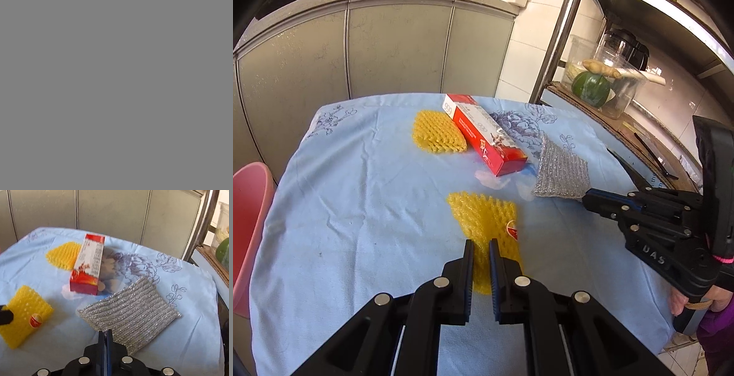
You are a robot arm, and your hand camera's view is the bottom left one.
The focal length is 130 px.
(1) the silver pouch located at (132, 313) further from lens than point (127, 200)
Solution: no
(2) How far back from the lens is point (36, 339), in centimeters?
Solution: That's 13.1 cm.
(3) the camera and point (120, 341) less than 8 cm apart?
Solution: no
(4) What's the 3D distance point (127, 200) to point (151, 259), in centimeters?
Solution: 55.1 cm or so.
